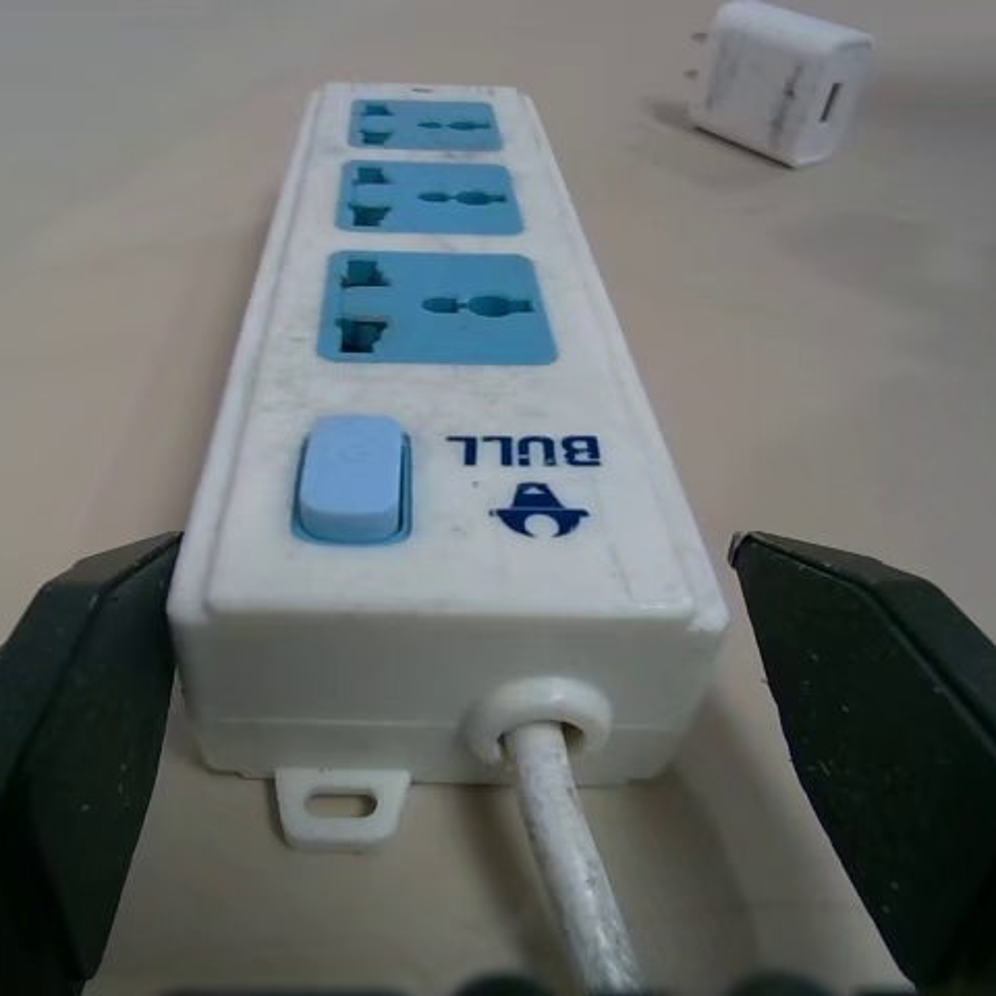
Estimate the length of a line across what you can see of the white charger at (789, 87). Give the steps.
Real span ≈ 4.7 cm
Opposite edges: (705, 61), (856, 108)
Span in the image = √((856 − 705)² + (108 − 61)²) = 158 px
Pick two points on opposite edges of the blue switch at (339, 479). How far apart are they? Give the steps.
Real span ≈ 1.1 cm
Opposite edges: (299, 479), (407, 479)
Span in the image = 407 − 299 = 108 px
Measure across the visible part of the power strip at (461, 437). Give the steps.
Real span ≈ 5.8 cm
Opposite edges: (195, 503), (644, 392)
Span in the image = √((644 − 195)² + (503 − 392)²) = 463 px
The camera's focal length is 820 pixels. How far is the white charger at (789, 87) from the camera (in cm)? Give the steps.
Distance from the camera = focal length × real span ÷ span in the image = 820 × 4.7 ÷ 158 = 24.4 cm
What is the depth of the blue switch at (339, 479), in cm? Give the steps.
Distance from the camera = focal length × real span ÷ span in the image = 820 × 1.1 ÷ 108 = 8.4 cm
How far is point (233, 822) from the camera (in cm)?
9.9
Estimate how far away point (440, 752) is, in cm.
9.3
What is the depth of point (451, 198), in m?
0.147
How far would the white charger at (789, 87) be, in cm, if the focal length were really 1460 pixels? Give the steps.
Distance from the camera = focal length × real span ÷ span in the image = 1460 × 4.7 ÷ 158 = 43.4 cm
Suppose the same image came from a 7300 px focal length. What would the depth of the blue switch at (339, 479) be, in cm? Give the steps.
Distance from the camera = focal length × real span ÷ span in the image = 7300 × 1.1 ÷ 108 = 74.4 cm
